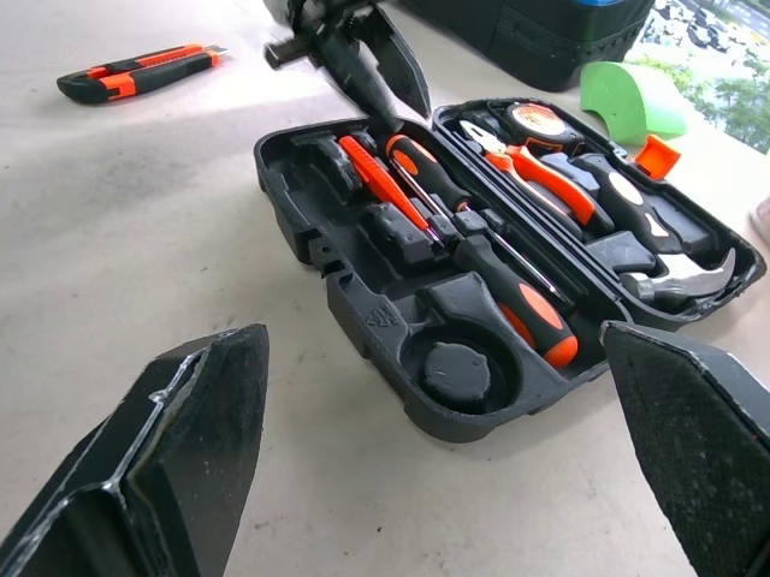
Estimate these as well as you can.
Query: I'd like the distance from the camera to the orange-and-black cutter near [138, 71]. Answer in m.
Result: Maybe 0.375 m.
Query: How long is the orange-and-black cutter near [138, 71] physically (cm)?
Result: Probably 13.8 cm.
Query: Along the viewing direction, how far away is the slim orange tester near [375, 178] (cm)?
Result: The slim orange tester near [375, 178] sits about 31.2 cm away.
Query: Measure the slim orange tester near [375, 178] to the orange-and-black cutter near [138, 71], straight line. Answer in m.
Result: It comes to 0.224 m.
